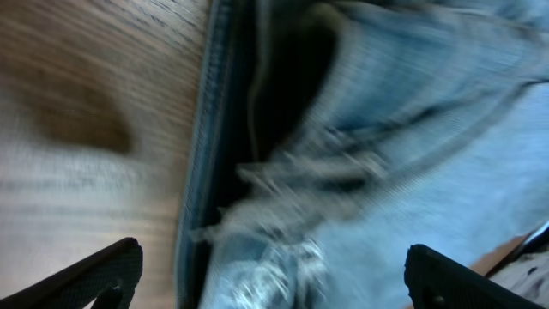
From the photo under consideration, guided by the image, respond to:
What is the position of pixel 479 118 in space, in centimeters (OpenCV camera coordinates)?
(15.5, -2.8, 21.0)

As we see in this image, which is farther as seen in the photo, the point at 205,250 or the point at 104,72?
the point at 205,250

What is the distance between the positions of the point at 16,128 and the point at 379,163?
18.0cm

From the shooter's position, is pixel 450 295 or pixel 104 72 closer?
pixel 450 295

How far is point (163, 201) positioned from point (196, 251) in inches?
1.60

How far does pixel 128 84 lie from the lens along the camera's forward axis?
100 millimetres

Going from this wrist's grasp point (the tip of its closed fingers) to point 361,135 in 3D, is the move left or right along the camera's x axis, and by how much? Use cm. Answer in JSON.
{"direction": "right", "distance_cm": 5.2}

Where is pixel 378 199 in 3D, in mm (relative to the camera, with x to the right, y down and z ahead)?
(74, 32, 201)

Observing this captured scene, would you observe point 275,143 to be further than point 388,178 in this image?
No

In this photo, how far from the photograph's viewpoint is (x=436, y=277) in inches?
3.08

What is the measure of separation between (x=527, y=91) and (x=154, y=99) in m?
0.274

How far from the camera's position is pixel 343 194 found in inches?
7.14

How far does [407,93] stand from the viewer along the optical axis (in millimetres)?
163

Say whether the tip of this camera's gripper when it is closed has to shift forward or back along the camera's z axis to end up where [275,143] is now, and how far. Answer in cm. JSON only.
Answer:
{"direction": "forward", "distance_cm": 4.5}

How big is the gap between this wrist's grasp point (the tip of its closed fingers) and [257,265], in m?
0.085

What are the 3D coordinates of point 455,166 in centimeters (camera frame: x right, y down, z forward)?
(14.8, 1.0, 22.7)

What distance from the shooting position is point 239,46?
11.0cm

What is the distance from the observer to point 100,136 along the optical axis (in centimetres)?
10.5

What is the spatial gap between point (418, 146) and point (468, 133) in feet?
0.178

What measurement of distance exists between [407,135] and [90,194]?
180mm

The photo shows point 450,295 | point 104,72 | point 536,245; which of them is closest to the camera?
point 450,295

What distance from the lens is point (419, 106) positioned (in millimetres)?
175

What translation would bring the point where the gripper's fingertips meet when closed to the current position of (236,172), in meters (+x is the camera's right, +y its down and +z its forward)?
(-0.019, -0.025, 0.045)

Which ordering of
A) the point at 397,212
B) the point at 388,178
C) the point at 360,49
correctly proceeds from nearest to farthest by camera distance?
the point at 360,49, the point at 388,178, the point at 397,212

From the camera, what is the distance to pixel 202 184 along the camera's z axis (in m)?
0.136

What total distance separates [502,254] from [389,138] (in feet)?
1.797

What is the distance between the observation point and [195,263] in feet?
0.525
